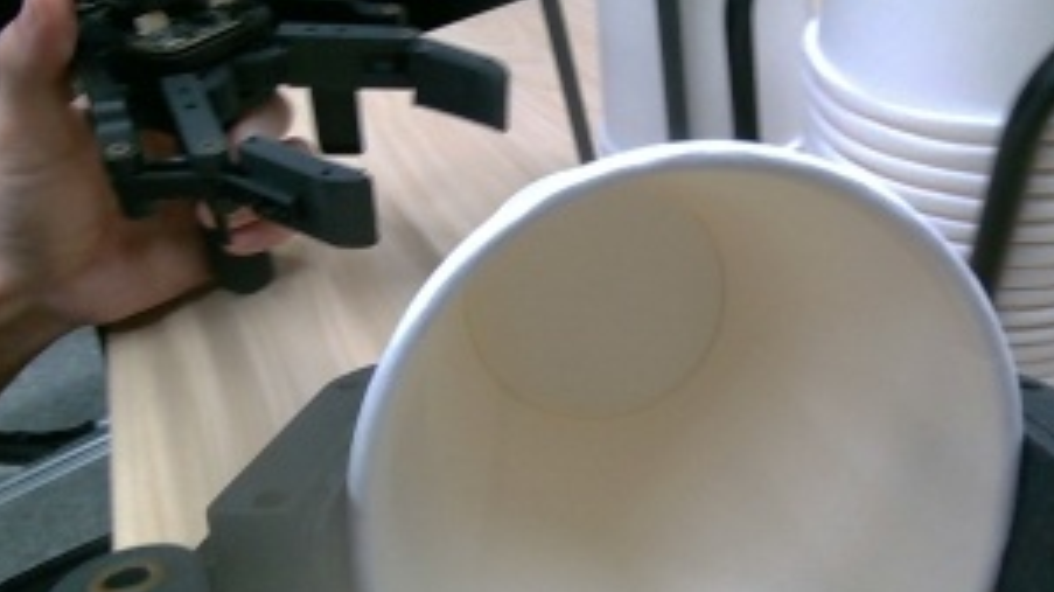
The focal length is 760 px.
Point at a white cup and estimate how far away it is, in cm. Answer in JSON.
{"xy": [681, 460], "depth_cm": 13.9}
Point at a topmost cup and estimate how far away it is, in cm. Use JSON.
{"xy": [943, 12], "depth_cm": 11.7}
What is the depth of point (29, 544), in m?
1.09
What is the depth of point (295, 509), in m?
0.07
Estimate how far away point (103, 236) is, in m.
0.28
